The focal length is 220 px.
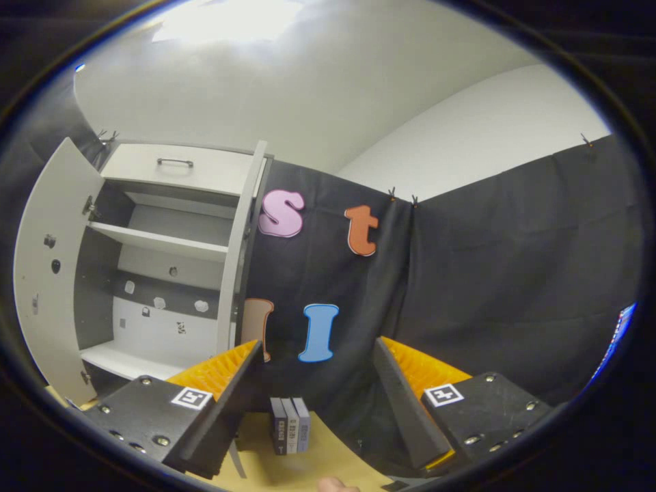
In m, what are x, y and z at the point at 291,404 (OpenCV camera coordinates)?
(-0.092, 0.486, 0.442)

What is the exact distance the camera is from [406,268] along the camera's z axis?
41.60 inches

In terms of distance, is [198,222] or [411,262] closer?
[198,222]

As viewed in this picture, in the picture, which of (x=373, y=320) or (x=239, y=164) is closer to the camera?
(x=239, y=164)

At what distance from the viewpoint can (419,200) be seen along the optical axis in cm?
134.7

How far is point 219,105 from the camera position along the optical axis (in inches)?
61.57

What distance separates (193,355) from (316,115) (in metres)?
2.403

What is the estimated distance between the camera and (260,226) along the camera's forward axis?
2.688 ft

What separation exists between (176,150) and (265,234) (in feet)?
1.613

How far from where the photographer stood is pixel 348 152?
8.234ft

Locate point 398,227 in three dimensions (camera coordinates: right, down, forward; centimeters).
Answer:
(37.4, -11.0, 112.3)

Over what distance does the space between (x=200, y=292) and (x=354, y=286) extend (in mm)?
636

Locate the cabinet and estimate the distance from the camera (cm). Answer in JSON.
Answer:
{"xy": [159, 260], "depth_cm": 63.6}

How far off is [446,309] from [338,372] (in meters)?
0.555

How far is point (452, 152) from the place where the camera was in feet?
3.963

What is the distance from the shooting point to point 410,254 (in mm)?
1093

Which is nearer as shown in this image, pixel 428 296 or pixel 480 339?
pixel 480 339

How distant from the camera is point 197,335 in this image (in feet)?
2.131
